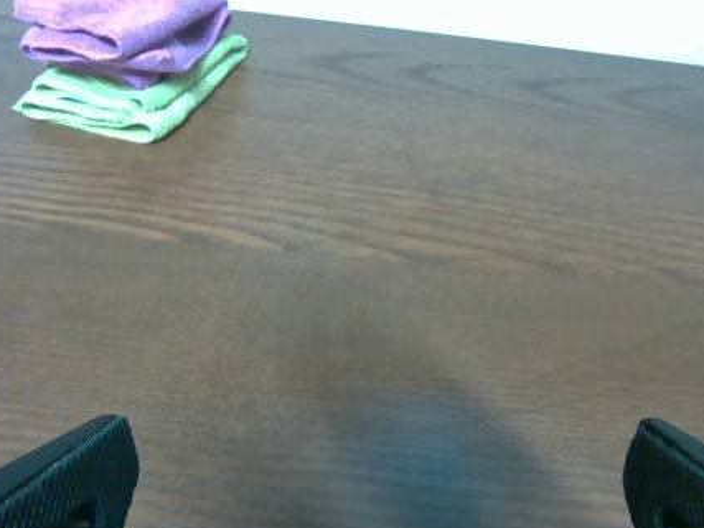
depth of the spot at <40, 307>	280 mm
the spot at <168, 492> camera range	221 mm
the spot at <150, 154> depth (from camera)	380 mm
